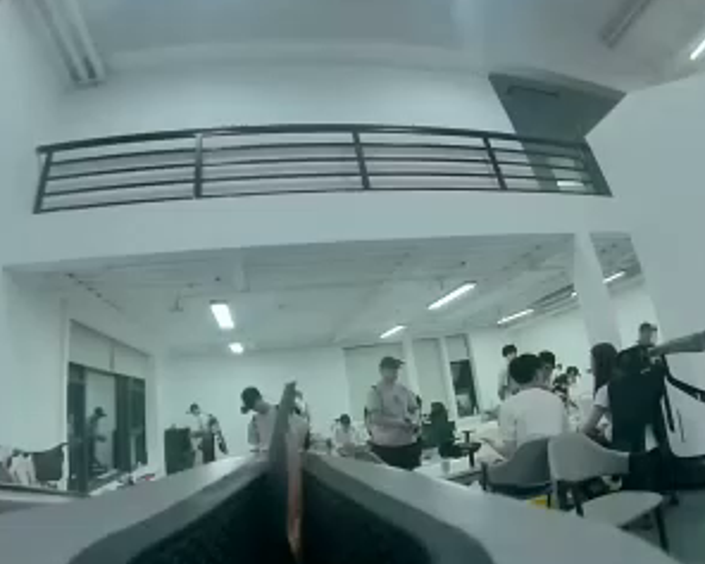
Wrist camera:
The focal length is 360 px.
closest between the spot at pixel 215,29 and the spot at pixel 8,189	the spot at pixel 8,189
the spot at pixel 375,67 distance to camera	4.64 meters
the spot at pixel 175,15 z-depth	3.45 meters
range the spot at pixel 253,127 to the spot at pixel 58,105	2.56 meters
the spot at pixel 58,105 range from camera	3.20 meters
